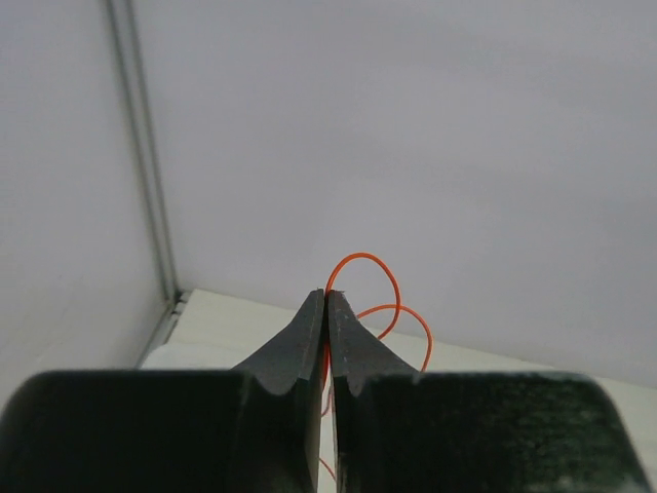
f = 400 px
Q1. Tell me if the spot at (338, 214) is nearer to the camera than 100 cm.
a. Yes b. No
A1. a.

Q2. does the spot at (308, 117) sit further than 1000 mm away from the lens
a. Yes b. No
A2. b.

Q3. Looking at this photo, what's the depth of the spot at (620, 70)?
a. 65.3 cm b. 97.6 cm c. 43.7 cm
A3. c.

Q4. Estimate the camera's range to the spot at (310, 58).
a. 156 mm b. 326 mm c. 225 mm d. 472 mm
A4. d.

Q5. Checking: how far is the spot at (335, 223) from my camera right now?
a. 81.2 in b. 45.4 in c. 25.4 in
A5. c.

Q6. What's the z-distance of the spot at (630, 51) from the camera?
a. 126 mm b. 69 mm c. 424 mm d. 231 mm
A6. c.

